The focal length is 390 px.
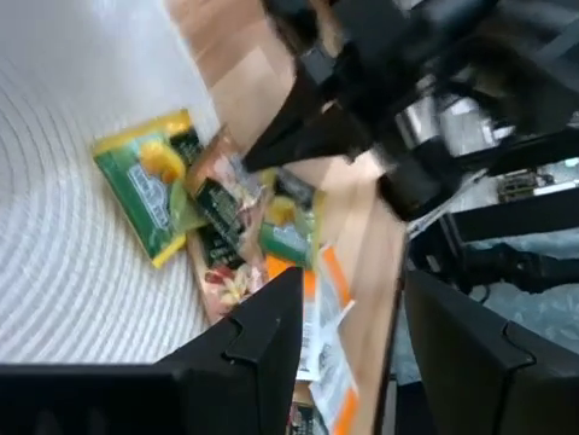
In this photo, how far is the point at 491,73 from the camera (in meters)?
0.21

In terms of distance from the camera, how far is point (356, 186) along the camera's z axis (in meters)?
0.44

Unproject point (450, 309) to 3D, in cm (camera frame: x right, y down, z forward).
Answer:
(3.3, 1.9, 7.7)

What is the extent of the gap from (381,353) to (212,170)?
10.89 inches

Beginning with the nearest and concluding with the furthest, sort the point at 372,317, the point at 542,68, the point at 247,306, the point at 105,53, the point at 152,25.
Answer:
the point at 247,306
the point at 542,68
the point at 105,53
the point at 152,25
the point at 372,317

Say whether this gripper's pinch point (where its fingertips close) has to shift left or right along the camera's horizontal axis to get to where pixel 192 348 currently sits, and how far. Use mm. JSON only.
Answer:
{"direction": "left", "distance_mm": 36}

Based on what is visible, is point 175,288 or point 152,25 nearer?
point 175,288

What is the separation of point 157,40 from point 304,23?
100mm

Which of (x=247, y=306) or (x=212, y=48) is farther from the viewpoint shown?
(x=212, y=48)

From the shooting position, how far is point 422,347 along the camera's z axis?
9.1cm

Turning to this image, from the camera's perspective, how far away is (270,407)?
6.7 cm

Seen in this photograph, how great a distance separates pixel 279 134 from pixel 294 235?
0.267 ft

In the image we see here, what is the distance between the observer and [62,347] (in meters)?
0.17

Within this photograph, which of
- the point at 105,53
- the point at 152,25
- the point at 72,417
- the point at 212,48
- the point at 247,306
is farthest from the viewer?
the point at 212,48

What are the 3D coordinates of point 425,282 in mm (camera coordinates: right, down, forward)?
(33, 16, 93)

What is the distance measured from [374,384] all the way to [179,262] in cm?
25.4

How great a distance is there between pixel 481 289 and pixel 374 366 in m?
0.44

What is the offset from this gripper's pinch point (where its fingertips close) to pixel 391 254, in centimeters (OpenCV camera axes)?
(10.9, 2.7, 37.8)

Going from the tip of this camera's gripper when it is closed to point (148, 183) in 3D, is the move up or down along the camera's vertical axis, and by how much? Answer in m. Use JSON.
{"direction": "up", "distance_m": 0.038}

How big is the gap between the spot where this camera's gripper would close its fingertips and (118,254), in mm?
135

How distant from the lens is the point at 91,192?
0.629 ft

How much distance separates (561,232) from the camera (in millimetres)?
1922

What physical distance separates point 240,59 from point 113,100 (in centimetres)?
12.8

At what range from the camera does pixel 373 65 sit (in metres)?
0.21

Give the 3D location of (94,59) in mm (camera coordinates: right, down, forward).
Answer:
(-98, -80, 207)

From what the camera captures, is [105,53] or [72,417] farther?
[105,53]

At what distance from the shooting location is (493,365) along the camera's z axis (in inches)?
2.37
